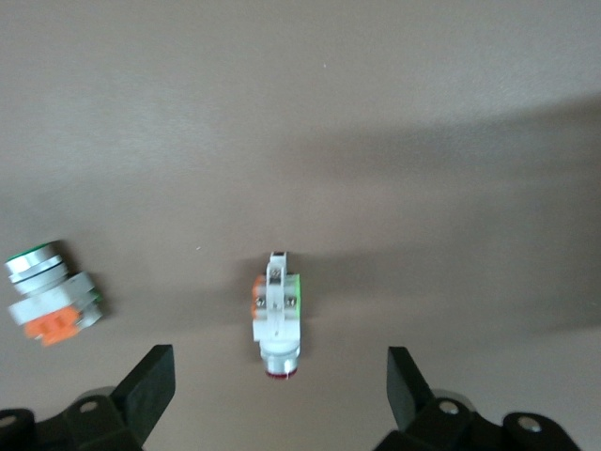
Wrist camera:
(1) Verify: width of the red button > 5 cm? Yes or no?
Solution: No
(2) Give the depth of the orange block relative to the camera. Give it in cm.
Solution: 23.6
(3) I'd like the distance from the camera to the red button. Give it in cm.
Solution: 22.8
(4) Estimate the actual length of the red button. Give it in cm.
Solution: 8.4
